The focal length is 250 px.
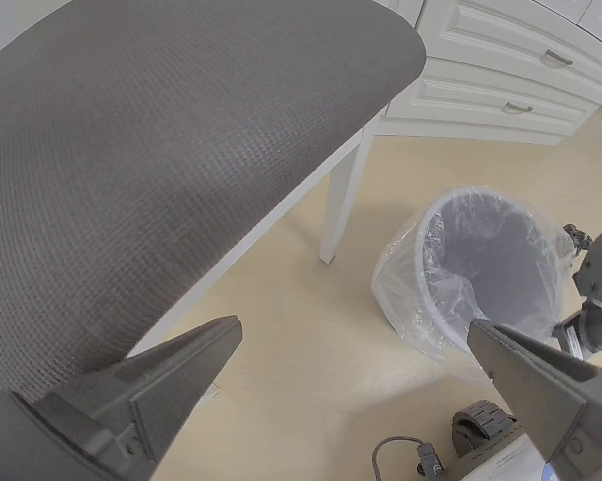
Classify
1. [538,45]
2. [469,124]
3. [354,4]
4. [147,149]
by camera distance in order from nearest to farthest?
[147,149] < [354,4] < [538,45] < [469,124]

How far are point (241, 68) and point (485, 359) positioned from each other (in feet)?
0.46

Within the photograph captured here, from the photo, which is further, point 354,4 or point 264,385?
point 264,385

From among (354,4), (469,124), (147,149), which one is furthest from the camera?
(469,124)

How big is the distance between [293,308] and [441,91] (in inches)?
23.05

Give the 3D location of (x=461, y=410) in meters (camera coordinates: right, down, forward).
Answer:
(0.262, 0.316, 0.348)

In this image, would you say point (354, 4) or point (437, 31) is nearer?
point (354, 4)

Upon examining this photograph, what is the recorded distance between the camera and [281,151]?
2.82 inches

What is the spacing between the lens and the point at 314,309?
0.48m

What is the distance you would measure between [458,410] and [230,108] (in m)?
0.59

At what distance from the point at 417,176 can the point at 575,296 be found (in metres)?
0.58

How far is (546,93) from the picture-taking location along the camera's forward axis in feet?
1.32

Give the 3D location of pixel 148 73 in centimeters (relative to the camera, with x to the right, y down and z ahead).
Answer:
(-6.3, -6.1, 7.9)

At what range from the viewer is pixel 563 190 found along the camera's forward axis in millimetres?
553

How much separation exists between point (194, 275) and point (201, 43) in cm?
9.5

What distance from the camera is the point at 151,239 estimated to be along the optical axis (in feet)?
0.20

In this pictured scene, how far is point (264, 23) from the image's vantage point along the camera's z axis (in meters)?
0.10

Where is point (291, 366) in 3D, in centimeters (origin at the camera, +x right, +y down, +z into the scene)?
(-2.4, 22.8, 44.2)

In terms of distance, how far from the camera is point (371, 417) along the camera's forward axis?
1.316 feet

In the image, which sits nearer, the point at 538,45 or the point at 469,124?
the point at 538,45

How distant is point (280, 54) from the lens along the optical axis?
3.26 inches

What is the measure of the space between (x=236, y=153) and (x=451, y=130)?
0.75 metres

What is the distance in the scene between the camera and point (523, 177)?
1.887 ft
